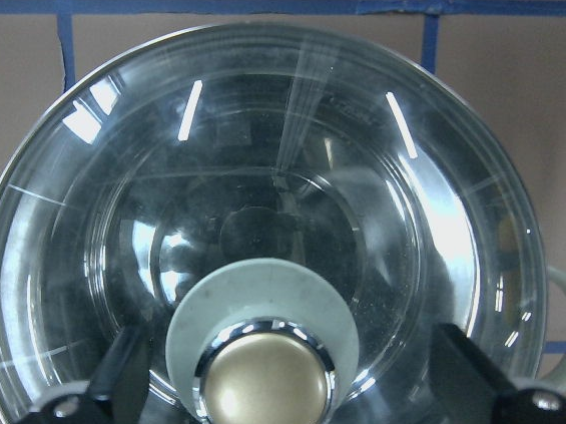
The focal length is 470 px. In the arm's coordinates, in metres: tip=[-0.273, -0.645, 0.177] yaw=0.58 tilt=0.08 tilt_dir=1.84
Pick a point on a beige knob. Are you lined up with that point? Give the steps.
Beige knob: pixel (266, 386)
Where the gripper would land: (287, 338)
Error right in the image: about -0.007 m
Error up in the image: about -0.006 m
Image right, in the arm's axes = (cos(yaw), sin(yaw)) = (cos(0.58), sin(0.58)) = (0.836, 0.548)
Image up, in the arm's axes = (-sin(yaw), cos(yaw)) = (-0.548, 0.836)
Move = error right * image right + error up * image up = -0.007 * (0.836, 0.548) + (-0.006) * (-0.548, 0.836) = (-0.003, -0.009) m
New position = tip + move = (-0.273, -0.645) + (-0.003, -0.009) = (-0.276, -0.654) m
Distance to move = sqrt((-0.003)^2 + (-0.009)^2) = 0.009 m
Lined up (within 0.02 m)? 0.009 < 0.02, so yes
